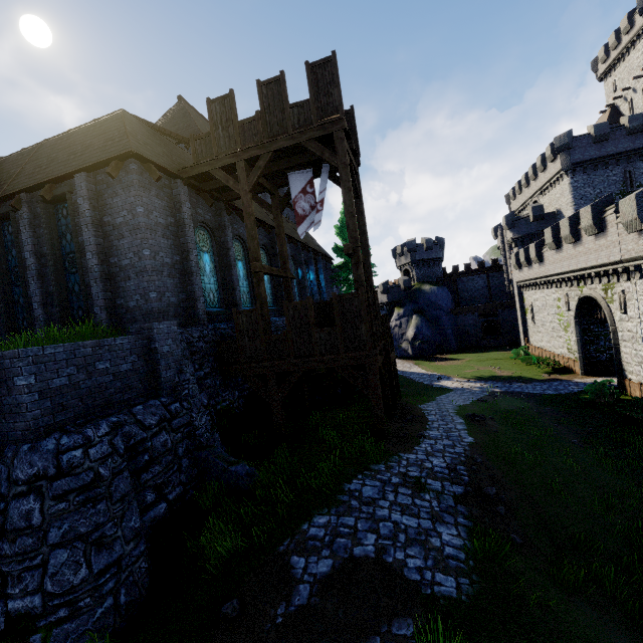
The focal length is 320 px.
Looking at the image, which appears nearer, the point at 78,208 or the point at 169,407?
the point at 169,407

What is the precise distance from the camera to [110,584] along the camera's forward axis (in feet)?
19.8

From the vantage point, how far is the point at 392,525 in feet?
22.6

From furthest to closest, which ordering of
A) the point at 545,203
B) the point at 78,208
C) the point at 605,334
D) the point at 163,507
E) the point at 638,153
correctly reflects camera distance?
1. the point at 545,203
2. the point at 638,153
3. the point at 605,334
4. the point at 78,208
5. the point at 163,507

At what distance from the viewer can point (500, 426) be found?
14312mm

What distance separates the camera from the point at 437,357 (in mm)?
42406

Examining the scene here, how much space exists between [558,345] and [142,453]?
3428 centimetres

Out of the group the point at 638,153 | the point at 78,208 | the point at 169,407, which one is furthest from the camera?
the point at 638,153

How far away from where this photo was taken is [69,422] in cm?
728

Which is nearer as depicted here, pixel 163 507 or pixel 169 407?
pixel 163 507

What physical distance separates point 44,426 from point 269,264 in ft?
51.0

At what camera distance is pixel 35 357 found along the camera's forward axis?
6.80 m

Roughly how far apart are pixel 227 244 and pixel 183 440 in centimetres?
957

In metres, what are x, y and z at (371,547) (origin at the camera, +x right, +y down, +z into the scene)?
(0.99, 4.50, 6.42)

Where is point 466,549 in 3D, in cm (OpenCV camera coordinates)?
(279, 437, 618)

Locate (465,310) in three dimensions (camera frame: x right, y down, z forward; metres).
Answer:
(20.95, -1.53, 46.72)

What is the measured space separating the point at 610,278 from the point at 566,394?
8051mm

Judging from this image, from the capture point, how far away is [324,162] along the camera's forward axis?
44.4 ft

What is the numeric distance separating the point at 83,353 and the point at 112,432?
2.05 meters

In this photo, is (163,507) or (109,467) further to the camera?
(163,507)

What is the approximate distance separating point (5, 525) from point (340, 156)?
1245 centimetres

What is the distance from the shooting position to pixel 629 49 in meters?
41.0

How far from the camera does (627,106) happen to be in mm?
42750
